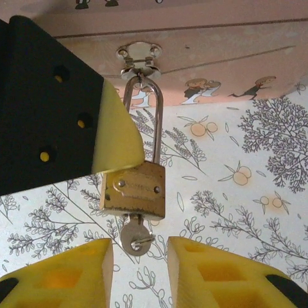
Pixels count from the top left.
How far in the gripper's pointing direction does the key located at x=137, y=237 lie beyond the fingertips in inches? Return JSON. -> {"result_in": 0.5}
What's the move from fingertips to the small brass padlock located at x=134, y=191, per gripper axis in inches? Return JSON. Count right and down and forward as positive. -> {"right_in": -0.1, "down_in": -0.4, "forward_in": 0.9}
